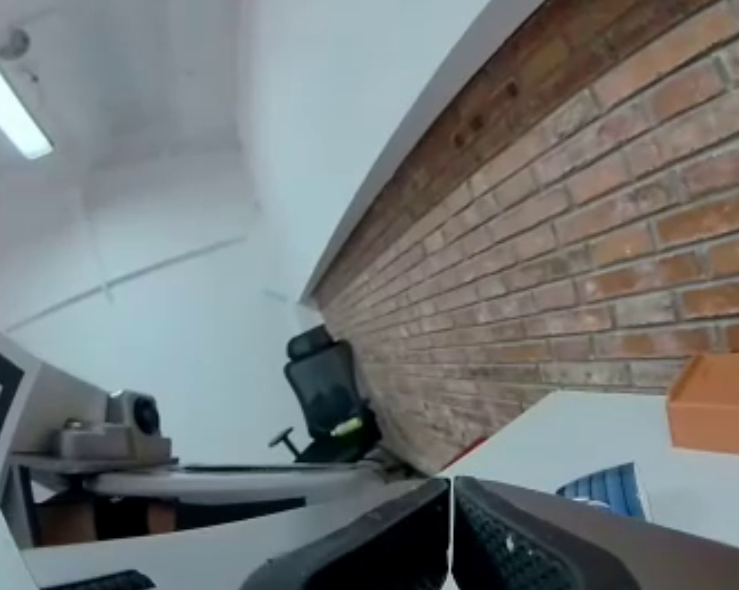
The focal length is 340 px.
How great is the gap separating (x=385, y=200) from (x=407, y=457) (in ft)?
5.211

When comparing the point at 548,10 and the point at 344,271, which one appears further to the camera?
the point at 344,271

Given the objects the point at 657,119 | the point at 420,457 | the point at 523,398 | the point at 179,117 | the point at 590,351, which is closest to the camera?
the point at 657,119

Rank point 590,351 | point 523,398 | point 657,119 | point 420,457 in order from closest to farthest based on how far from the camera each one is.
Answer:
point 657,119, point 590,351, point 523,398, point 420,457

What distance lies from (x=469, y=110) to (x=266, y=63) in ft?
4.444

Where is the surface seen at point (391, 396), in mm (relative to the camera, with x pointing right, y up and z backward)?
(111, -557, -1810)

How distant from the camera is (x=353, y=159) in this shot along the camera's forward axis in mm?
926

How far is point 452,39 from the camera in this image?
0.459 m

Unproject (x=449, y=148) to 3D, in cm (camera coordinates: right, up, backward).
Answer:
(18.0, 35.2, -75.8)

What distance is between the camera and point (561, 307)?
592 mm

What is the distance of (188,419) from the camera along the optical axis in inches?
96.55

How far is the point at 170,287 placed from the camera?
2.630m

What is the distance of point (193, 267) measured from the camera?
270.8 centimetres

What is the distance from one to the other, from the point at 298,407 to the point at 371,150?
2308mm

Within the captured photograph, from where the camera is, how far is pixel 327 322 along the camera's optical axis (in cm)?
269.9

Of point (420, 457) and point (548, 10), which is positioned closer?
point (548, 10)

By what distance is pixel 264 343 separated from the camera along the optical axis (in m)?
2.727

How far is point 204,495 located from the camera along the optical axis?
105 millimetres

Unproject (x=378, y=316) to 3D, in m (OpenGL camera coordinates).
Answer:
(0.040, -0.098, -1.581)

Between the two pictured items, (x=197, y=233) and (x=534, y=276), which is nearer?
(x=534, y=276)

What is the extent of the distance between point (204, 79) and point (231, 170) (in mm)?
830

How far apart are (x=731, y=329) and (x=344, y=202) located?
103.3 cm

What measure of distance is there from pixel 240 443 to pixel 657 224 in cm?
285.2
